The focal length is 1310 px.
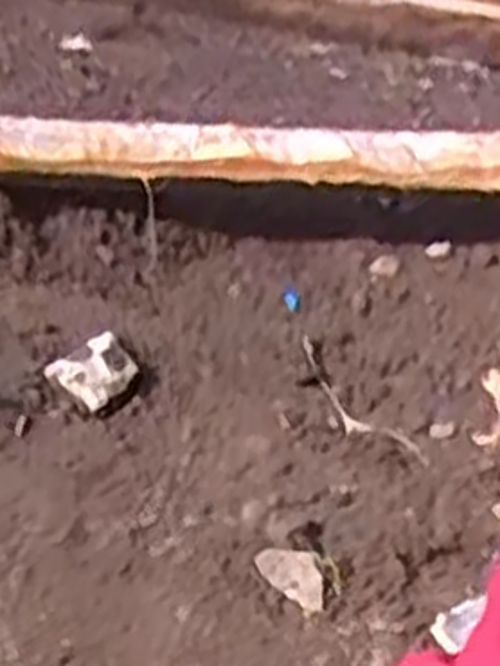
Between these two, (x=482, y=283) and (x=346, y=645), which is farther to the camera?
(x=482, y=283)

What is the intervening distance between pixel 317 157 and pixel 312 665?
1.187 feet

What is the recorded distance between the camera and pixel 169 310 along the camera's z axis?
828 millimetres

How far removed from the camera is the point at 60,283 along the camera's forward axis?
0.82 metres

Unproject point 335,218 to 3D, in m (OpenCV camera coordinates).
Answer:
(0.061, -0.080, 0.968)

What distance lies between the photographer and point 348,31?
119.0 cm

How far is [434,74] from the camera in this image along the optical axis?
1.19 metres

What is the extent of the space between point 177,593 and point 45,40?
1.900ft

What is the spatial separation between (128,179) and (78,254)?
0.06m

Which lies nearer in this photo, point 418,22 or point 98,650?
point 98,650

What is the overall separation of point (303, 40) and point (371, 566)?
622 mm

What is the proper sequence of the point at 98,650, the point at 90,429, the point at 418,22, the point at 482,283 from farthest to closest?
the point at 418,22 → the point at 482,283 → the point at 90,429 → the point at 98,650

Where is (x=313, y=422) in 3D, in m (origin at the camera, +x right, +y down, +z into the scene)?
(0.037, 0.053, 0.772)

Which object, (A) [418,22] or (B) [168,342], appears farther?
(A) [418,22]

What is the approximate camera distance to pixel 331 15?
119.0cm

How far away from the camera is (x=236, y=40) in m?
1.14

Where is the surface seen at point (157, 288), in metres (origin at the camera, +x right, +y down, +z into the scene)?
(-0.060, -0.027, 0.848)

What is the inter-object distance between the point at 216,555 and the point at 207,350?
172 mm

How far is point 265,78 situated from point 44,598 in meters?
0.60

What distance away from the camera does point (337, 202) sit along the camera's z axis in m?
0.96

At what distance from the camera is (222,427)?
73.5 cm

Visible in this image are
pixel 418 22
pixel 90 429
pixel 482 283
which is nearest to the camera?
pixel 90 429

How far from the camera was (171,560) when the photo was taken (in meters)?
0.64
